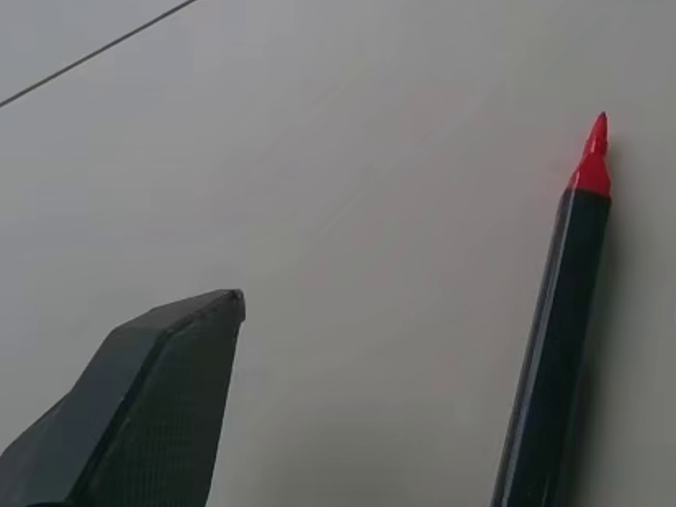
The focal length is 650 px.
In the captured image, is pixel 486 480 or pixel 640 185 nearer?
pixel 486 480

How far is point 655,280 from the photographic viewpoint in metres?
0.131

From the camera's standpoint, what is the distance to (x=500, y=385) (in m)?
0.123

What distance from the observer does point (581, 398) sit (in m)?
0.120

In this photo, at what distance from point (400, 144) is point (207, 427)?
3.48 inches

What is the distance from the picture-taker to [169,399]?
7.4 cm

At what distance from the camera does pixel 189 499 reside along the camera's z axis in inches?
3.13

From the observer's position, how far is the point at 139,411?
67 mm

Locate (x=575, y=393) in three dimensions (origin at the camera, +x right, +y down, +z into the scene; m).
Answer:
(0.044, 0.026, 0.115)

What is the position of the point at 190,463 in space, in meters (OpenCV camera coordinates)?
(-0.018, 0.026, 0.081)

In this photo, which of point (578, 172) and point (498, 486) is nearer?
point (498, 486)

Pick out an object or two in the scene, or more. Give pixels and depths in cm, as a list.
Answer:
- marker [542, 391]: 11.4 cm

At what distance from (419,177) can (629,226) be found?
48 millimetres

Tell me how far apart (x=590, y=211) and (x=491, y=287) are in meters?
0.027

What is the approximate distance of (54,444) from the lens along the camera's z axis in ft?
0.202

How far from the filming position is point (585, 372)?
0.403 ft

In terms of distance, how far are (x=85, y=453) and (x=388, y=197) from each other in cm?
9.7
